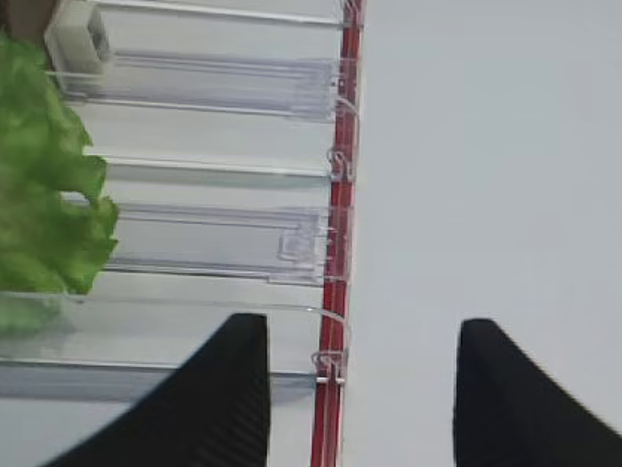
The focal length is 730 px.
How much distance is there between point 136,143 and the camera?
374mm

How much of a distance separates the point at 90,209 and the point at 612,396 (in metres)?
0.220

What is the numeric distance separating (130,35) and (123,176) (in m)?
0.102

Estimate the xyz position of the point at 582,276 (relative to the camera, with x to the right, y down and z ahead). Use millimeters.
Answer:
(126, 20, 331)

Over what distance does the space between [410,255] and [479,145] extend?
0.264 ft

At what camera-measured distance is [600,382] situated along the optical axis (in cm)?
30.2

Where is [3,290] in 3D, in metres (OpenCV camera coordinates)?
(-0.117, 0.021, 0.292)

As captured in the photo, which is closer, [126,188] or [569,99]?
[126,188]

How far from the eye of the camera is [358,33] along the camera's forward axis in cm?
42.3

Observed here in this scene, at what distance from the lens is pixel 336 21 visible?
429mm

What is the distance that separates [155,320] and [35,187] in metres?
0.078

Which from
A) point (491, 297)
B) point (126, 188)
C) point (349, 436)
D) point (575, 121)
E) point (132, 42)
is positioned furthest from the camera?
point (132, 42)

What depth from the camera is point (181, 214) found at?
35.0 centimetres

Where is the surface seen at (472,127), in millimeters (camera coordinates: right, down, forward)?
(86, -57, 383)

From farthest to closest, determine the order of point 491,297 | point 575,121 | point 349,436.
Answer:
point 575,121, point 491,297, point 349,436

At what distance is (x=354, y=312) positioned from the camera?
0.320m

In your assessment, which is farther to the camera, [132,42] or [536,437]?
[132,42]

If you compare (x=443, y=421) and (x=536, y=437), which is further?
(x=443, y=421)

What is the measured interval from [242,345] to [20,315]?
0.711 ft

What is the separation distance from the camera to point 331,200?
1.161ft

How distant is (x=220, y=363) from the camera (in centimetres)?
9.9

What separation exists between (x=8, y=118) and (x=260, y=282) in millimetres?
120

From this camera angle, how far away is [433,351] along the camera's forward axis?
31.0 cm
